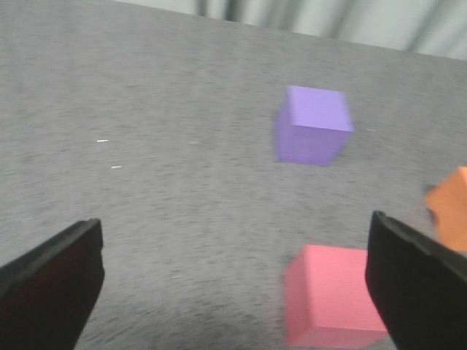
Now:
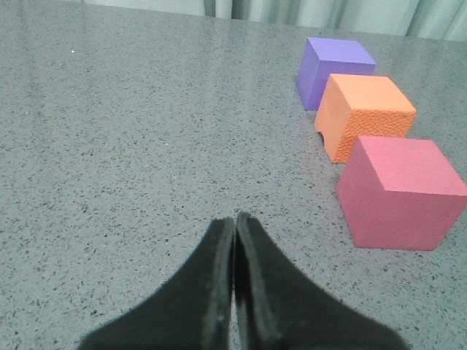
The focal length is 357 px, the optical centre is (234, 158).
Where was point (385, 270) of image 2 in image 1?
out of view
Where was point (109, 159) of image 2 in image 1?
hidden
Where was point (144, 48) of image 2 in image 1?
[122, 65]
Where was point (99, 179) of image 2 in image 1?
hidden
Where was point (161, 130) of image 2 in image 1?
[125, 188]
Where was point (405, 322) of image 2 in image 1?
out of view
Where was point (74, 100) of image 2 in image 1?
[41, 144]
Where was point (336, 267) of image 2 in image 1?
out of view
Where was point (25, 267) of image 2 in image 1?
out of view
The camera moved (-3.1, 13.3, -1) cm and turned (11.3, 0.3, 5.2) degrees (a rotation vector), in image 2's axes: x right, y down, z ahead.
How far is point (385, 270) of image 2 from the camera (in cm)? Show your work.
In image 1: out of view, so can't triangulate
Estimated depth ≈ 24.9 cm
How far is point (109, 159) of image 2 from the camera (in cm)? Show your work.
In image 1: hidden, so can't triangulate
Estimated depth ≈ 30.4 cm
